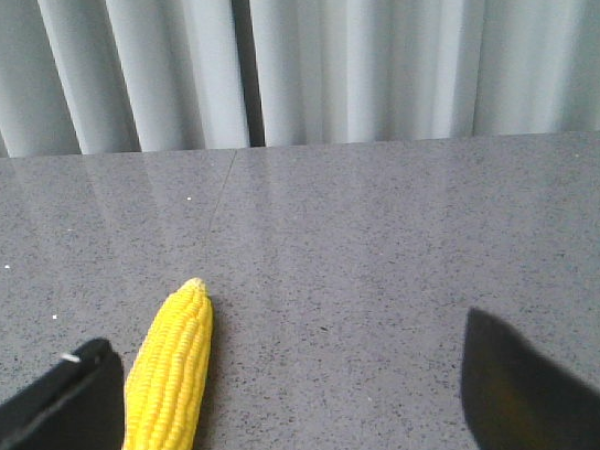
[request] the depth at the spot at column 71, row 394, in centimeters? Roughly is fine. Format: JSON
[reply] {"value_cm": 9}
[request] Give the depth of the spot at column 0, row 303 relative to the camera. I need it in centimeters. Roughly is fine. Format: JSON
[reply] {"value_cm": 48}
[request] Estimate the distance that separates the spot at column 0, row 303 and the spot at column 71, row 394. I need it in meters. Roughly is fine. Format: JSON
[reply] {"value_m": 0.45}
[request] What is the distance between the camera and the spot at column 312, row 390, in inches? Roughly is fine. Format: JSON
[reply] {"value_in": 15}
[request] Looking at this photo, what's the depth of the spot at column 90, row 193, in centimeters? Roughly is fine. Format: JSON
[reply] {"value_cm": 66}
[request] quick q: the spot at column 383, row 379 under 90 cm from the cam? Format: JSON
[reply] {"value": true}
